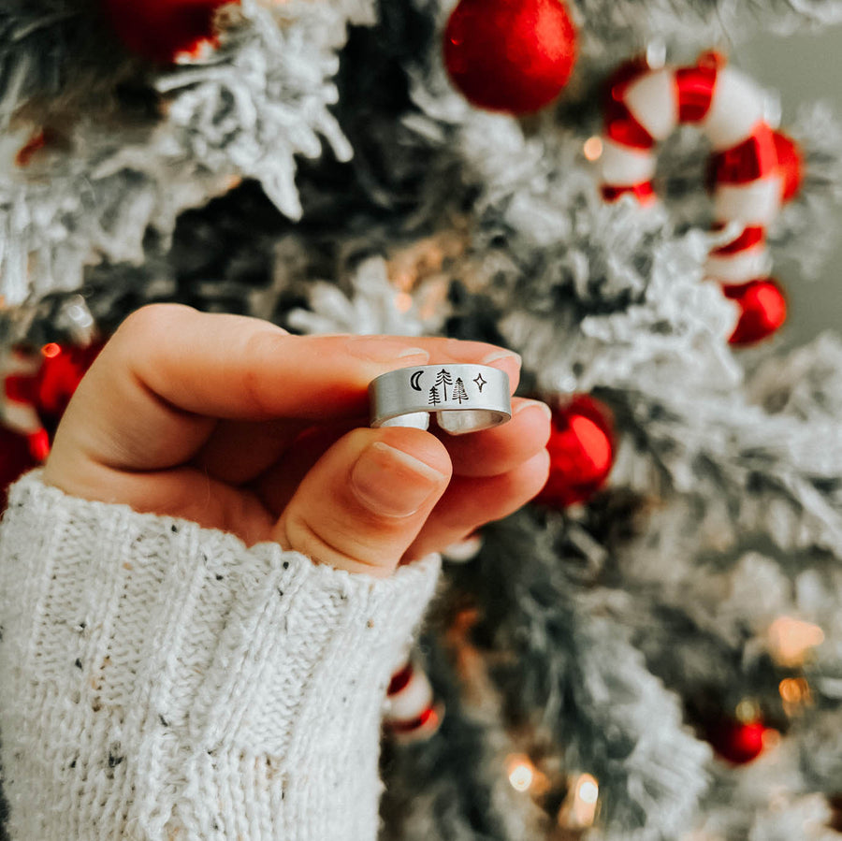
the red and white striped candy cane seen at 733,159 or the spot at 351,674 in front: The spot at 351,674.
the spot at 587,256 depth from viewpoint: 300 millimetres.
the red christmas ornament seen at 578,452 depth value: 322 millimetres.
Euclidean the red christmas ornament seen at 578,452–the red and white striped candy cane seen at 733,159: 120 millimetres.
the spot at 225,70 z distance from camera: 254 millimetres.
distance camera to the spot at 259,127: 259 millimetres.
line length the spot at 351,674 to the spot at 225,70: 161 millimetres.
